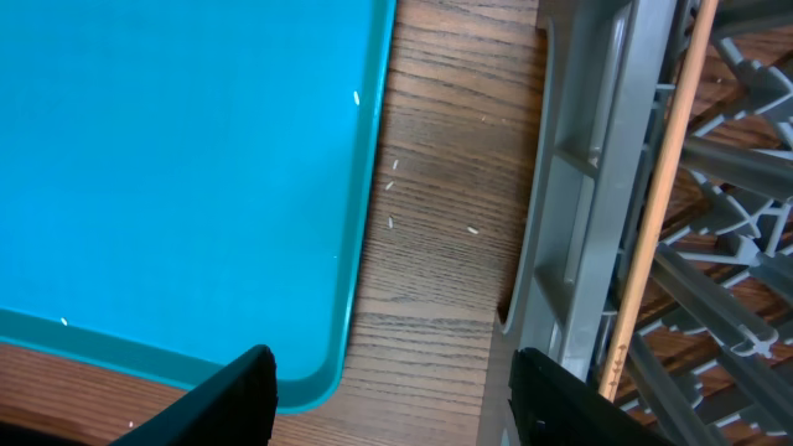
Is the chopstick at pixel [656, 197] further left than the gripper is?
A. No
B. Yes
A

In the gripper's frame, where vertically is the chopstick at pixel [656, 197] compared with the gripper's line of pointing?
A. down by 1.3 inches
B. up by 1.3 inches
B

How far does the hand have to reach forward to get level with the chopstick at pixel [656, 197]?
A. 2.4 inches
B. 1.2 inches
B

